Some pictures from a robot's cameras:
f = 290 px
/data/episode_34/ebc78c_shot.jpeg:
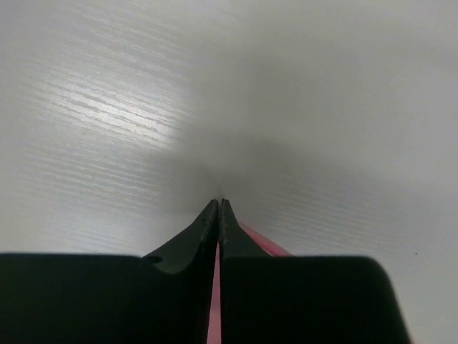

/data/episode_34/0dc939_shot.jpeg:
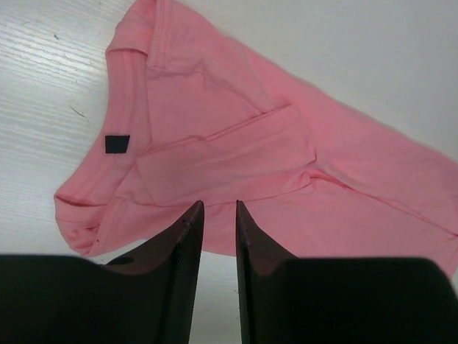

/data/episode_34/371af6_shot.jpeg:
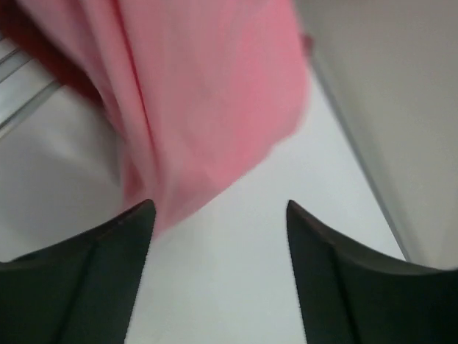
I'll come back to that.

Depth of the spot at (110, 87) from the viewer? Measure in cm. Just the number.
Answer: 20.3
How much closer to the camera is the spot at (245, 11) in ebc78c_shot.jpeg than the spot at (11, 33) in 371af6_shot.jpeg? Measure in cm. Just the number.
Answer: 6.2
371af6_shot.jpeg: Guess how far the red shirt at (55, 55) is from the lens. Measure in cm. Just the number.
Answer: 20.8
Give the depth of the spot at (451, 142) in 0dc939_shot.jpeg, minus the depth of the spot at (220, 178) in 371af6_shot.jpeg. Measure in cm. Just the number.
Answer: 18.7
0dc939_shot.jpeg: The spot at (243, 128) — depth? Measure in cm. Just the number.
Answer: 29.3
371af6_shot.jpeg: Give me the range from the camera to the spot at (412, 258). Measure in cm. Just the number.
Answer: 69.2
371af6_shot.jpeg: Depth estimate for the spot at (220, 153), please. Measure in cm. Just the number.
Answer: 23.3
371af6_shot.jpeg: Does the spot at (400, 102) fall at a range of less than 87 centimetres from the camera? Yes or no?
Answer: yes
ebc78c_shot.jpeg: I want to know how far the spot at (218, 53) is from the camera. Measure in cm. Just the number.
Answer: 13.2
